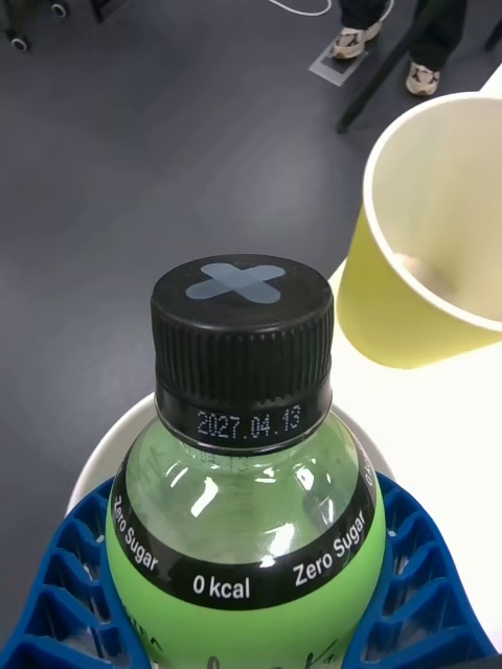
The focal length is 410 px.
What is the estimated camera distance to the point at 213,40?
166.6cm

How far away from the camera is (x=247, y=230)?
140.0cm

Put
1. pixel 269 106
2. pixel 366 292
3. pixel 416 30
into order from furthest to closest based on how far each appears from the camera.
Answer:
pixel 269 106 → pixel 416 30 → pixel 366 292

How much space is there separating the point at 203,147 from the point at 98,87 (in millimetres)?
504

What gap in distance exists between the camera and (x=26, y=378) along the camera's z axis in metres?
1.223

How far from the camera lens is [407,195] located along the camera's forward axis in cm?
42.2

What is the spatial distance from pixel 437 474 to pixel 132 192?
1331mm

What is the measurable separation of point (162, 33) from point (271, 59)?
18.26 inches

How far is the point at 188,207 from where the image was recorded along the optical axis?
1422 millimetres

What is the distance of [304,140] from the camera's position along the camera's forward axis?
59.63 inches

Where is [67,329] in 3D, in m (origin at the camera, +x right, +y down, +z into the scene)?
(-0.567, -0.022, 1.276)

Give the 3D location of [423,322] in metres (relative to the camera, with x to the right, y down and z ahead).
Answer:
(0.136, -0.011, 0.322)

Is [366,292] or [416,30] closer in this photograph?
[366,292]

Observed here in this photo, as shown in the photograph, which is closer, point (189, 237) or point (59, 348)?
point (59, 348)

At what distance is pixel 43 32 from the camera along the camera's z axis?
165.7cm

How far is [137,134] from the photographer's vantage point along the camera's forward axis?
1513 millimetres

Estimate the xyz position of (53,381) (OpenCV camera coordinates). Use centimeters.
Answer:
(-58.6, 13.2, 122.5)

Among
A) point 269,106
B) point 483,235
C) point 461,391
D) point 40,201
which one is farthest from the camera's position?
point 269,106

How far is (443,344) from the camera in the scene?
0.350 m

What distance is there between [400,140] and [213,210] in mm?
1146

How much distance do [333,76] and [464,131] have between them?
152.0 centimetres

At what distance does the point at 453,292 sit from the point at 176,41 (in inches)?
67.78

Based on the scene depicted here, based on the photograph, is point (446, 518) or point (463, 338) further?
point (446, 518)
